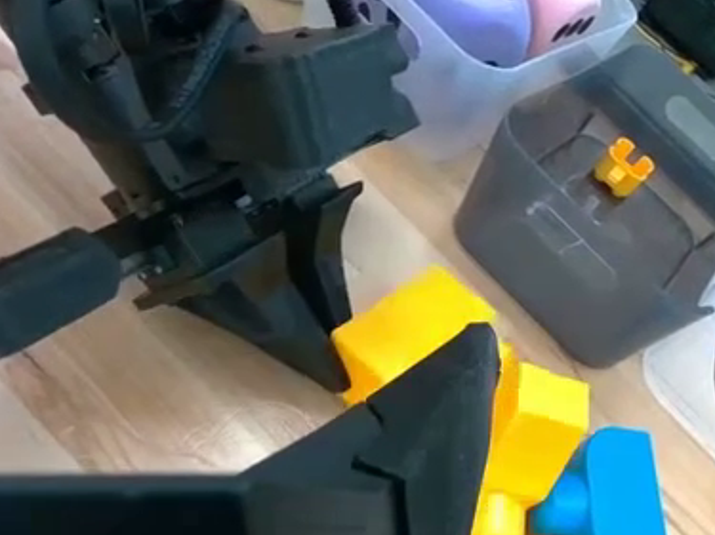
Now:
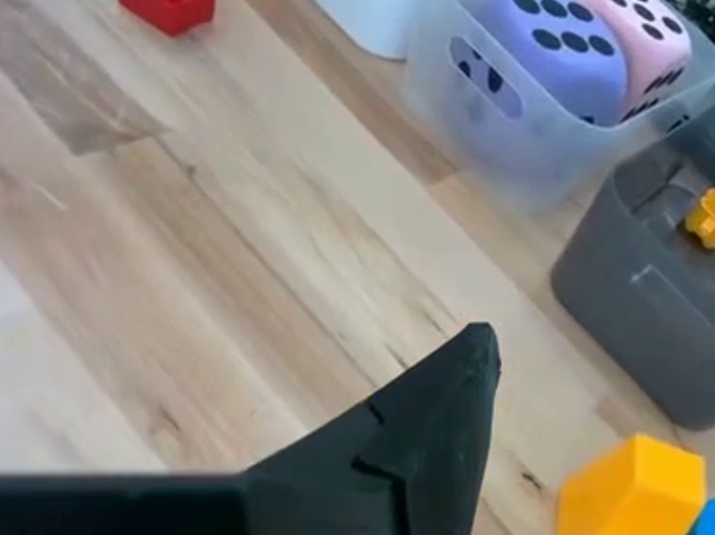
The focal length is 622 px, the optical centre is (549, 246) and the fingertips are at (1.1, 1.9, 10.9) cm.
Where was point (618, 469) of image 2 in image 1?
[505, 397]
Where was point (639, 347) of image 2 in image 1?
[540, 289]
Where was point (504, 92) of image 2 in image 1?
[402, 33]
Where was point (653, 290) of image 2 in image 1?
[557, 236]
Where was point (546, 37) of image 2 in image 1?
out of view
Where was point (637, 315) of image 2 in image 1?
[541, 260]
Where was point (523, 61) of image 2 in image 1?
[419, 1]
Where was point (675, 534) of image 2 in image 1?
[562, 457]
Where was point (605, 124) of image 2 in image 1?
[505, 66]
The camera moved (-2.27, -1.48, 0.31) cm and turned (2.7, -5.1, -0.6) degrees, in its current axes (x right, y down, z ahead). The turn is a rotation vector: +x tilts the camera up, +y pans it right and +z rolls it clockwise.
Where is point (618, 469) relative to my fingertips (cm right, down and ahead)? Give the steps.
In image 1: (505, 397)
Lens distortion: small
With the camera's turn undone = (505, 397) rotated by (-2.7, 5.1, 0.6) degrees = (558, 428)
Shift in x = 558 - 618 = -60 px
Pixels from centre = 558 - 549 = 9 px
Depth = (focal length · move right - pixels from centre · move ahead) / shift = (622 · (-2.27) - 9 · 0.31) / (-60) = (-1411.94 - 2.79) / (-60) = -1414.73 / (-60) = 23.6 cm
Right of the camera = (x - centre x) · depth / focal length = (618 - 549) · 23.6 / 622 = 2.6 cm
Down from the camera = (y - centre y) · depth / focal length = (469 - 246) · 23.6 / 622 = 8.5 cm
Offset = (right, down, depth) - fingertips = (2.6, 8.5, 23.6) - (1.1, 1.9, 10.9) = (1.5, 6.6, 12.7) cm
If I closed now, would that point be between the fingertips? no
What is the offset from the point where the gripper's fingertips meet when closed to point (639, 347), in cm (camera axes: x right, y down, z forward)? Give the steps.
In image 1: (540, 289)
Lens distortion: small
With the camera's turn undone = (540, 289) rotated by (-2.7, 5.1, 0.6) degrees = (595, 319)
Shift in x = 595 - 639 = -44 px
Pixels from centre = 595 - 549 = 46 px
Depth = (focal length · move right - pixels from centre · move ahead) / shift = (622 · (-2.27) - 46 · 0.31) / (-44) = (-1411.94 - 14.26) / (-44) = -1426.2 / (-44) = 32.4 cm
Right of the camera = (x - centre x) · depth / focal length = (639 - 549) · 32.4 / 622 = 4.7 cm
Down from the camera = (y - centre y) · depth / focal length = (347 - 246) · 32.4 / 622 = 5.3 cm
Offset = (right, down, depth) - fingertips = (4.7, 5.3, 32.4) - (1.1, 1.9, 10.9) = (3.6, 3.4, 21.5) cm
If I closed now, would that point be between the fingertips? no
